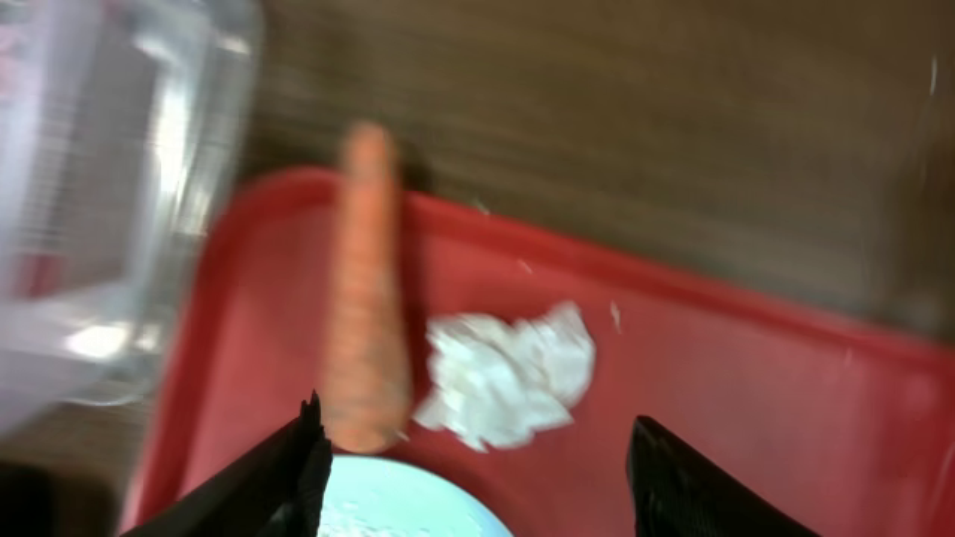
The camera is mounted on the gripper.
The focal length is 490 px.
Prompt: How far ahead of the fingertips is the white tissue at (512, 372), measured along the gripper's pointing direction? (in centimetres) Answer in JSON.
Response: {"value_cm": 9.1}

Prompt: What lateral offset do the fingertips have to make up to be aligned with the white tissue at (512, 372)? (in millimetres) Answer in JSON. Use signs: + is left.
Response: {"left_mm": -15}

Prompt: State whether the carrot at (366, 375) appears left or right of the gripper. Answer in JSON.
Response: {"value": "left"}

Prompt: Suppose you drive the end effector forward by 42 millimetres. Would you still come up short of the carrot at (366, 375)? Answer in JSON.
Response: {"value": true}

